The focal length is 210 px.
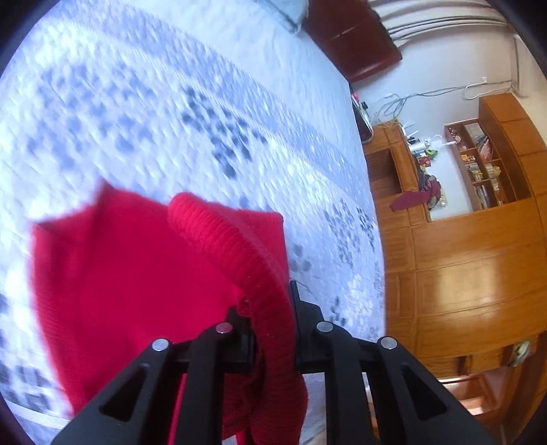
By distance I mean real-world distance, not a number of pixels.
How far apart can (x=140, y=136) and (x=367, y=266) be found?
0.66 metres

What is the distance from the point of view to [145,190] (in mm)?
204

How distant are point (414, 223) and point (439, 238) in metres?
0.26

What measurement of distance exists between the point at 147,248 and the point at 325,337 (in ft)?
0.59

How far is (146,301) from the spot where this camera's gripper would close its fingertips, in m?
0.13

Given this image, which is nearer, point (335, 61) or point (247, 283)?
point (247, 283)

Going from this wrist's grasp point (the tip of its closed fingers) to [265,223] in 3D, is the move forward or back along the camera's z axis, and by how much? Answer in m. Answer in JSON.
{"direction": "forward", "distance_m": 0.075}

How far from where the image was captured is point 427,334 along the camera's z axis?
3.820ft

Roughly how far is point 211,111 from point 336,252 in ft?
1.30

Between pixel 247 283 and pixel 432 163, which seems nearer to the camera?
pixel 247 283

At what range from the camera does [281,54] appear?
1.761ft

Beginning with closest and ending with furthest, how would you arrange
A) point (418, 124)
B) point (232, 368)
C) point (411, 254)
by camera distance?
point (232, 368)
point (411, 254)
point (418, 124)

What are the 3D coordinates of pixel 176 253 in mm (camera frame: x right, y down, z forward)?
(-97, 20, 194)

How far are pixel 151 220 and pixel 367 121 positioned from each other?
1.96 metres

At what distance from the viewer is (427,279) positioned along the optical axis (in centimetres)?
128.2

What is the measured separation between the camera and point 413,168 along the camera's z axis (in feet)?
5.04

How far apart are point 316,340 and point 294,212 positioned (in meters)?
0.34

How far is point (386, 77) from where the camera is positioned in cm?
130.3

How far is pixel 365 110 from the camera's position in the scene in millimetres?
1582

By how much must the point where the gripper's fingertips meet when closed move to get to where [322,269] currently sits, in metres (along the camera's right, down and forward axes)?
(0.102, 0.041, 0.286)

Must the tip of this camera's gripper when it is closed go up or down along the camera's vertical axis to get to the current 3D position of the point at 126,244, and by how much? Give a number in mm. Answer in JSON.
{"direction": "up", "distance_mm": 24}

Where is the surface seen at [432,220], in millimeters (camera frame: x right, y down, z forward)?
(1431, -108, 1487)

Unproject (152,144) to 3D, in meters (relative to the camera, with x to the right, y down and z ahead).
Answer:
(-0.151, -0.111, 0.217)

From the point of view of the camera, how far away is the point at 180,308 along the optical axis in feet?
0.60

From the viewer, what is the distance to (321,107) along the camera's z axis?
2.168 ft

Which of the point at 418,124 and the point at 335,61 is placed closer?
the point at 335,61

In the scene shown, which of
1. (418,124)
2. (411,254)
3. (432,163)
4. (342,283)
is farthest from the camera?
(432,163)
